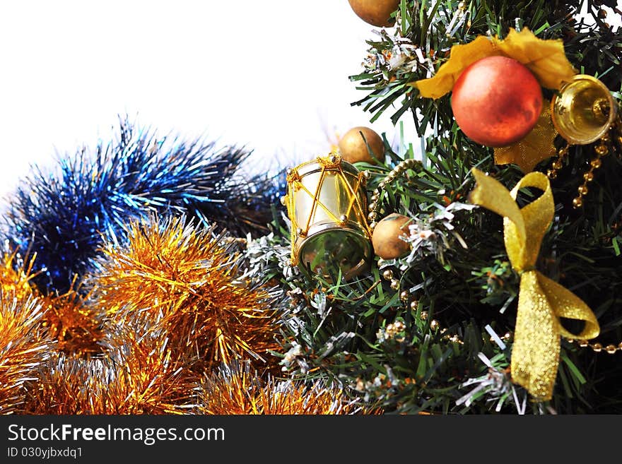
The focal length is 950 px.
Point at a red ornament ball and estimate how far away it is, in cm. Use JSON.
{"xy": [496, 101], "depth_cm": 39.3}
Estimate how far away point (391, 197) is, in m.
0.47
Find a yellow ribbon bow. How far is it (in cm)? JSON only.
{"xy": [533, 284], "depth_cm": 39.0}
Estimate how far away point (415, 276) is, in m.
0.45
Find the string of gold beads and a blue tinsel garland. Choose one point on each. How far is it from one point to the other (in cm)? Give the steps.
String of gold beads: at (593, 167), depth ≈ 41.9 cm
Blue tinsel garland: at (129, 195), depth ≈ 57.0 cm
Gap across the image ≈ 23.3 cm
Depth gap = 57.0 - 41.9 = 15.1 cm
Total distance = sqrt(gap across the image^2 + depth gap^2) = sqrt(23.3^2 + 15.1^2) = 27.8 cm
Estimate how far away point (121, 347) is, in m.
0.48
